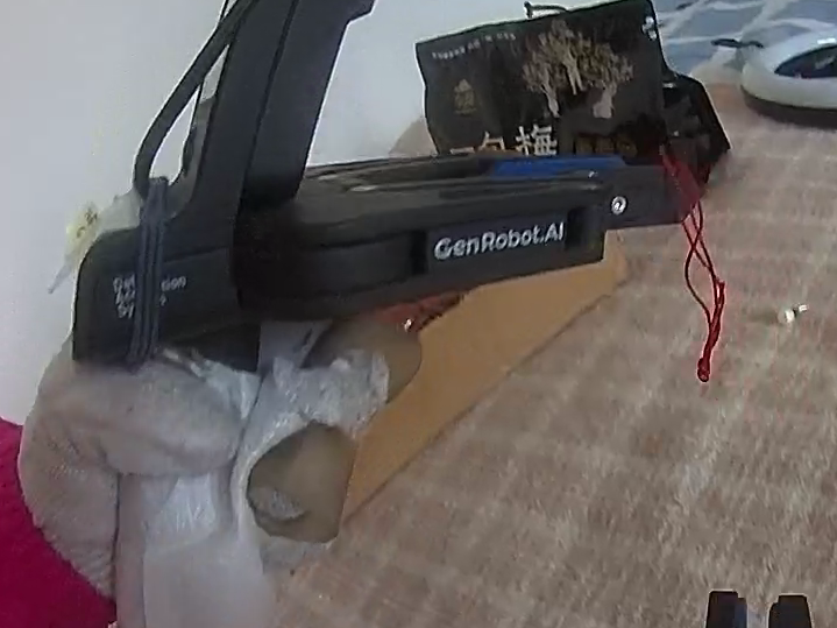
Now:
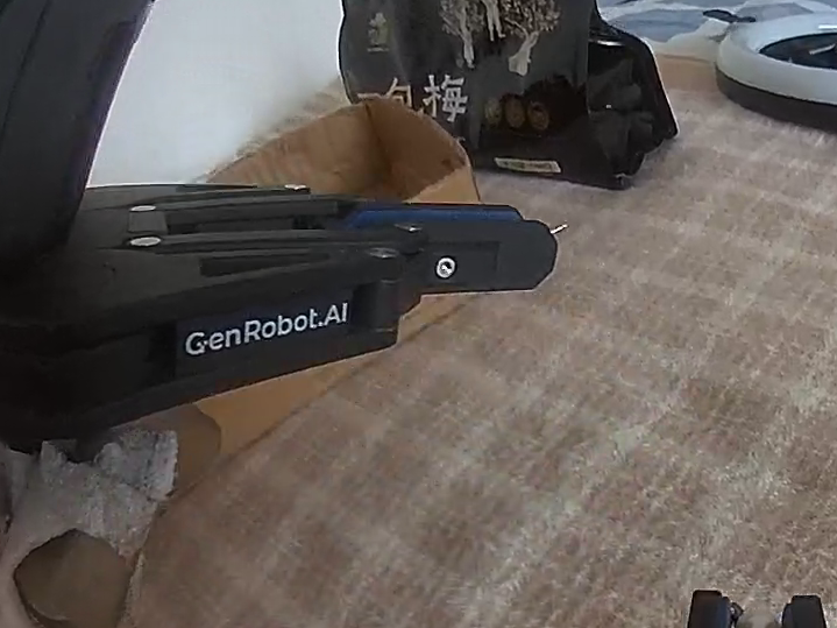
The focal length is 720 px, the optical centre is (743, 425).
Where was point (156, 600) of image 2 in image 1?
[399, 546]
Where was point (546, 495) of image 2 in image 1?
[717, 402]
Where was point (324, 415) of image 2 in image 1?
[516, 387]
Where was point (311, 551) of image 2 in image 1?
[540, 475]
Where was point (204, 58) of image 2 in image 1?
hidden
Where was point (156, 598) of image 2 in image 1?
[398, 544]
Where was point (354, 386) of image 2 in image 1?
[534, 364]
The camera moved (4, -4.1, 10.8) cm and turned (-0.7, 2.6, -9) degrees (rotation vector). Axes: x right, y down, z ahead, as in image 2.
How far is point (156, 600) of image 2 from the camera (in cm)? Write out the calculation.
In image 1: (399, 546)
Lens distortion: too large to triangulate
Depth ≈ 20.5 cm
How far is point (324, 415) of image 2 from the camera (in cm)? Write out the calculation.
In image 1: (516, 387)
Lens distortion: too large to triangulate
Depth ≈ 26.5 cm
